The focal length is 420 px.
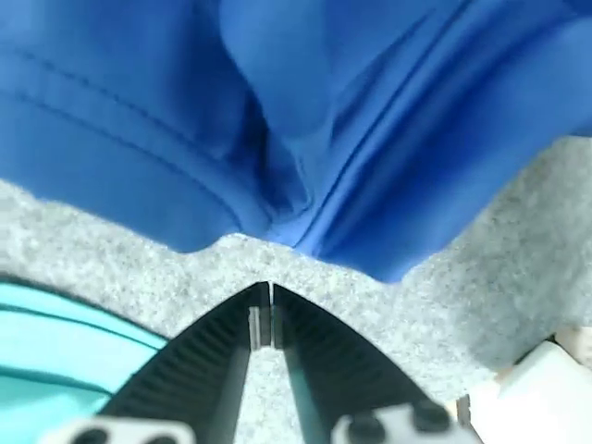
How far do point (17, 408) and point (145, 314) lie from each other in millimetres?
51

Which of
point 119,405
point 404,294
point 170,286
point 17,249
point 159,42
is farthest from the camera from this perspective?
point 404,294

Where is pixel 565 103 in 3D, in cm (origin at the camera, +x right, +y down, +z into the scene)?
(8.1, -3.6, 12.6)

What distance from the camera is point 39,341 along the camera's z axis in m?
0.144

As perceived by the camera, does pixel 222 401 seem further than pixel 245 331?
No

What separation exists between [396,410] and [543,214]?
0.119m

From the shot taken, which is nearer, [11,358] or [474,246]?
[11,358]

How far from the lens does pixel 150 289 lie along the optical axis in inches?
5.86

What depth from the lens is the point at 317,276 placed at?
0.529 feet

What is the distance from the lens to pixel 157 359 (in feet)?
0.312

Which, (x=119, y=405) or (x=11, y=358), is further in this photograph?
(x=11, y=358)

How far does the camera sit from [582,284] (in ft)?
0.601

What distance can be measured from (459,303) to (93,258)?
0.145 meters

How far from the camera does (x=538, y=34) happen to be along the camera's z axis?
118 millimetres

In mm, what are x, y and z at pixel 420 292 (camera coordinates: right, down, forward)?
(52, 29, 174)

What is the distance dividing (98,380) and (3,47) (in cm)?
11.8

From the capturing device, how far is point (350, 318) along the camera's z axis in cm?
17.5

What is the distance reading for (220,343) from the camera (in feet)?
0.336

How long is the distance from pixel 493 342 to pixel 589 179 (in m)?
0.083

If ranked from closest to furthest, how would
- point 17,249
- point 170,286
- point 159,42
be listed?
1. point 159,42
2. point 17,249
3. point 170,286

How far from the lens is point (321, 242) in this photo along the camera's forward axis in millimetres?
145

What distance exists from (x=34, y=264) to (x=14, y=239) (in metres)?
0.010

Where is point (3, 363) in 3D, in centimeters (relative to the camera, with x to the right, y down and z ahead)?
(-10.1, 4.8, 14.5)
